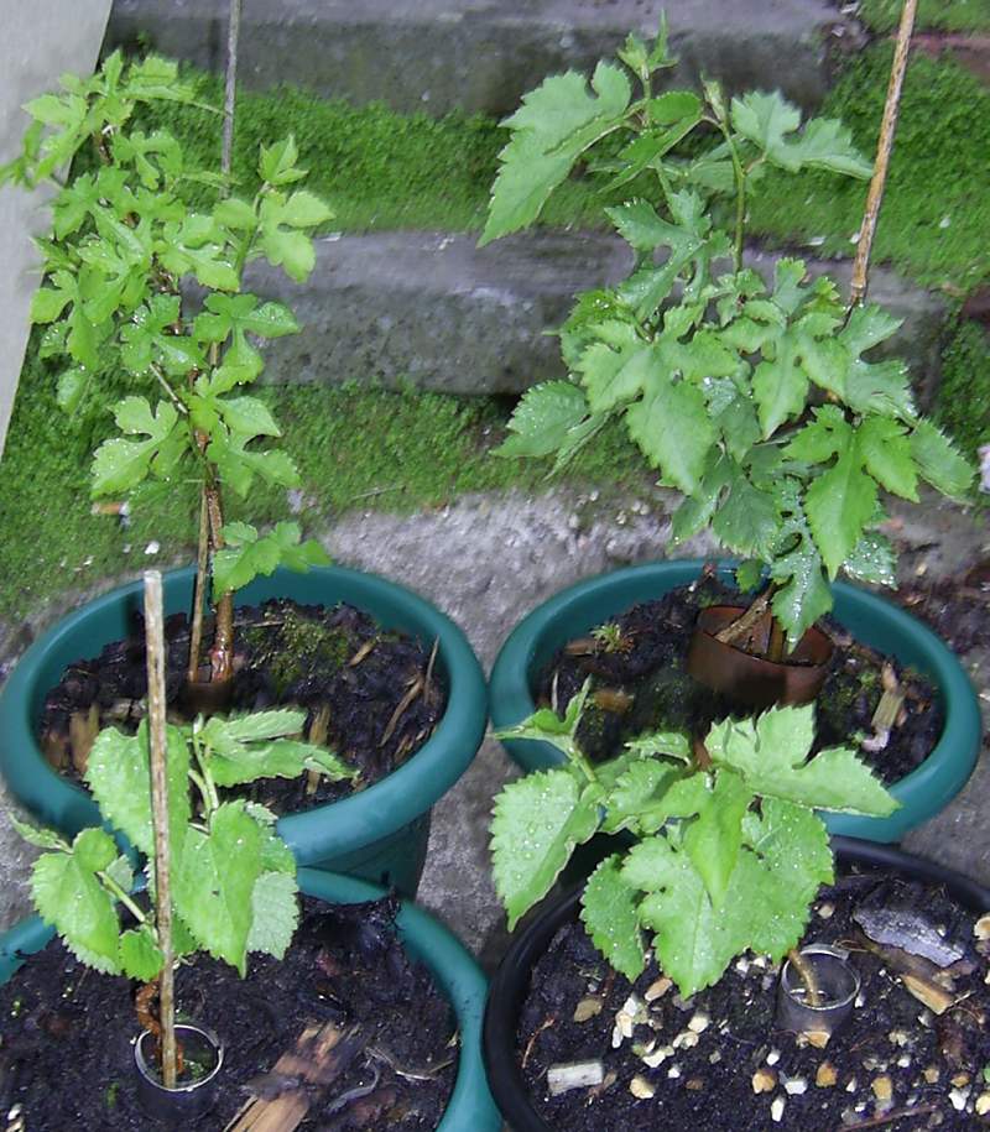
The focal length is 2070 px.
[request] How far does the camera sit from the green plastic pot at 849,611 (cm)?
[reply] 153.9 cm
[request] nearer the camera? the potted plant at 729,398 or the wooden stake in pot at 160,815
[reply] the wooden stake in pot
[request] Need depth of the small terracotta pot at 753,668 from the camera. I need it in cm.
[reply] 144.7 cm
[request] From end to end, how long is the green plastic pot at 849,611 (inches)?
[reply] 13.4 in
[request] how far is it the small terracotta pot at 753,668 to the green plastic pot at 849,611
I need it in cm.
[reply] 13.0 cm
